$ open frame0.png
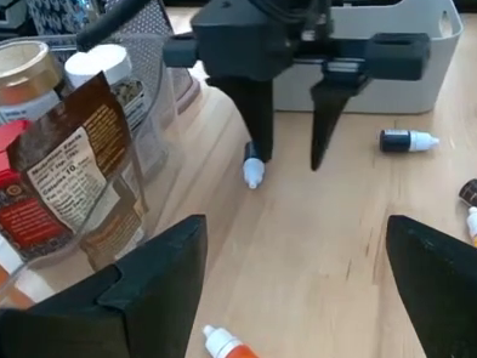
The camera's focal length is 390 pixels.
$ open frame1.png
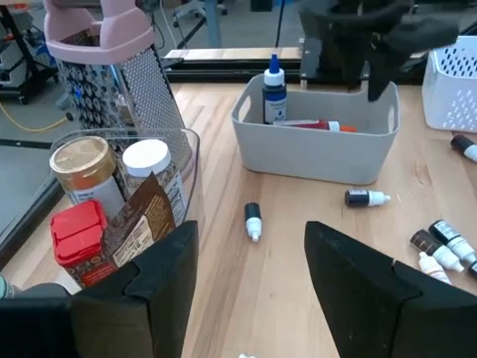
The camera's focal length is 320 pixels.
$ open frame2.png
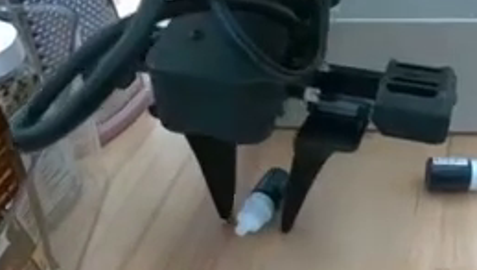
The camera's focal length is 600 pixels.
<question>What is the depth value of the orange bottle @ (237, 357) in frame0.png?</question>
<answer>8.5 inches</answer>
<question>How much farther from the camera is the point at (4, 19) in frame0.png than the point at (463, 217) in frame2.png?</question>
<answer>88.3 inches</answer>
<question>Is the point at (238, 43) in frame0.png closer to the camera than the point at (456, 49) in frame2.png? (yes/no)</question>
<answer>Yes</answer>
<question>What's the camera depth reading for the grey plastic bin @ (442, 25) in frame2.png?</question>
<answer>12.5 inches</answer>
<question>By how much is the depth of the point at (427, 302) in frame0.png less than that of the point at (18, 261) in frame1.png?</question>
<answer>10.8 inches</answer>
